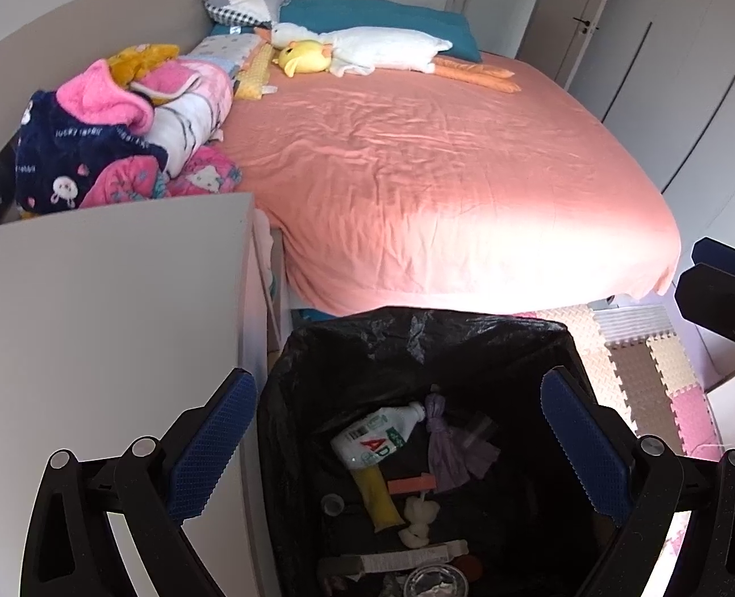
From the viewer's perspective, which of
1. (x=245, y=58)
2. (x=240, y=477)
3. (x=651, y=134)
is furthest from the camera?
(x=651, y=134)

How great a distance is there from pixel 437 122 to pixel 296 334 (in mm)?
920

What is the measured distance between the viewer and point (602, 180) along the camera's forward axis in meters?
0.94

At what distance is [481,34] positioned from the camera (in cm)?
299.2

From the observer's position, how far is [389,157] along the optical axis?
33.23 inches

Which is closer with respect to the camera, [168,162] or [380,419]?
[380,419]

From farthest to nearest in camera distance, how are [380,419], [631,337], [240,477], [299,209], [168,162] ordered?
[631,337], [299,209], [168,162], [380,419], [240,477]

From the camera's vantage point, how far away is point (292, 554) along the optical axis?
0.732ft

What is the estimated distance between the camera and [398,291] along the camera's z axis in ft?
2.99

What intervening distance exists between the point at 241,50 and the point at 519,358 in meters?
1.34

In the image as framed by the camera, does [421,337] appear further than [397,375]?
No

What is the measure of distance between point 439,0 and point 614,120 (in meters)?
1.64

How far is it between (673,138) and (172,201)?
2.28 meters

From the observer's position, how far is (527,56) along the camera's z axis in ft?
7.62

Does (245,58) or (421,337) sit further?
(245,58)

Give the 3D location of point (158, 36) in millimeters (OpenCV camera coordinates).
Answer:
(-723, -838, 751)

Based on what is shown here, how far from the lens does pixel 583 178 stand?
92.7 centimetres

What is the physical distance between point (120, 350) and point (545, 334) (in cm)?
40.7

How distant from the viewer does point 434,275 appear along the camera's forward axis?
87.8 cm

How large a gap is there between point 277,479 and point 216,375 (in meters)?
0.12

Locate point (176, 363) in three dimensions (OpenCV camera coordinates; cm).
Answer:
(-13.0, 4.5, 21.1)

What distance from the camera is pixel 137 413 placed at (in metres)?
0.19

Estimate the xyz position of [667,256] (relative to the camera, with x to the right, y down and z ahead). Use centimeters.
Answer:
(111.5, -14.5, 94.9)
